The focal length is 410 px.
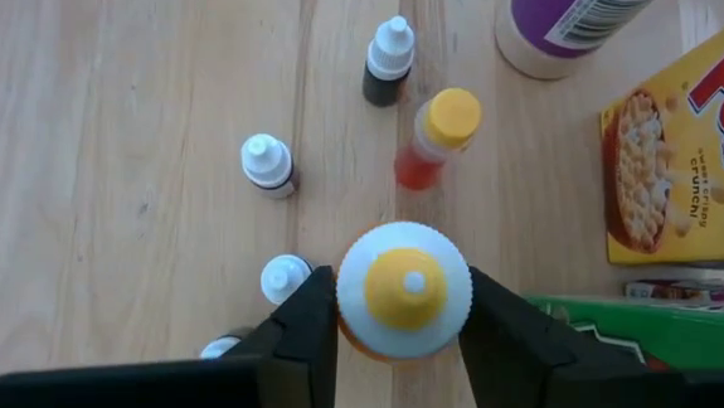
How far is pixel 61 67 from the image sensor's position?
0.183 meters

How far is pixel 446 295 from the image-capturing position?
0.255 feet

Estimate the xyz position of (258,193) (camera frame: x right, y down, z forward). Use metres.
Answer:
(-0.045, -0.005, 0.178)

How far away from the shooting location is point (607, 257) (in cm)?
18.0

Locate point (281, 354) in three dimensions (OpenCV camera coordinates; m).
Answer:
(-0.012, 0.023, 0.062)

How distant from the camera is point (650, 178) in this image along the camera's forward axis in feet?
0.506

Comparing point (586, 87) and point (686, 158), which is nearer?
point (686, 158)

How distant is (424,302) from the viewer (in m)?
0.075

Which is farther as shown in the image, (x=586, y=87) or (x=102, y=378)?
(x=586, y=87)

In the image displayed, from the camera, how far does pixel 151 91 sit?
18.3 centimetres

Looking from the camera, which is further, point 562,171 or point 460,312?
point 562,171

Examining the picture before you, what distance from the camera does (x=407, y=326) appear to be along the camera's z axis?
0.077 meters

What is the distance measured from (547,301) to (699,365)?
0.069 meters

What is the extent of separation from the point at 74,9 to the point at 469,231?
20.7 cm

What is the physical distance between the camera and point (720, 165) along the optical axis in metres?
0.125

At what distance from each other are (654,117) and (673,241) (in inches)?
1.86

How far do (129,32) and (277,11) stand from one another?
0.226 feet

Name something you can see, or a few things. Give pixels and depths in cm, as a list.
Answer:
- yellow-capped bottle (404,286): 7.5 cm
